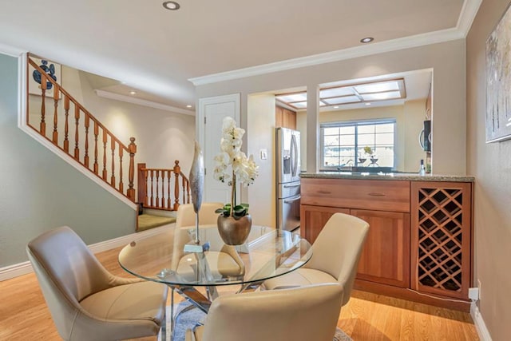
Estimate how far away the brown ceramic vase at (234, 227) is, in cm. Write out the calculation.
Edges: (217, 225), (251, 225)
Physical size ≈ 21.7 cm
Size in the image = 251 - 217 = 34 px
Focal length ≈ 280 px
Distance from the camera = focal length × physical size / size in the image = 280 × 21.7 / 34 = 178.7 cm
